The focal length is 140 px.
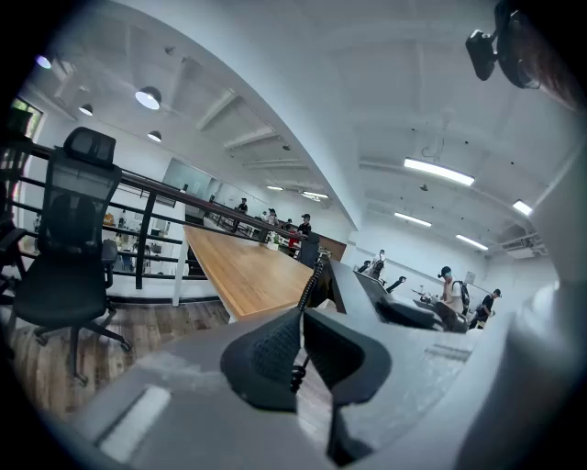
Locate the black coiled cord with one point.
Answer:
(311, 285)

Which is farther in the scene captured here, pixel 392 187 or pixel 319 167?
pixel 392 187

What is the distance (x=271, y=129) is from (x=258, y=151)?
5.361 feet

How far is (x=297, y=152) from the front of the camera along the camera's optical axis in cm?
187.6

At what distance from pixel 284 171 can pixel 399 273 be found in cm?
634.9

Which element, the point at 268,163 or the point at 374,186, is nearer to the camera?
the point at 374,186

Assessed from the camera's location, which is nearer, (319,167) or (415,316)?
(415,316)

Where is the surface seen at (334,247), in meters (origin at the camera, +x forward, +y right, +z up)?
(6.148, 1.719, -0.409)

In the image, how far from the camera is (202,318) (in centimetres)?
103.9

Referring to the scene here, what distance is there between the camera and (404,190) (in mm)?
3546

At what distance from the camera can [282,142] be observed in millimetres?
4035

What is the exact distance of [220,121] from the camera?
3.739 metres

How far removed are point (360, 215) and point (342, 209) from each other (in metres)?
2.012

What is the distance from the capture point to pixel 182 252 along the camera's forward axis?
3.103 ft

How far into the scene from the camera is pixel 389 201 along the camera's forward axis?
4.587 meters

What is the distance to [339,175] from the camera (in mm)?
2801

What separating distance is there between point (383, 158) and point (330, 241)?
13.311 feet

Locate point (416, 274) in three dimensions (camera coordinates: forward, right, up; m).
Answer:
(4.183, 4.530, -1.341)
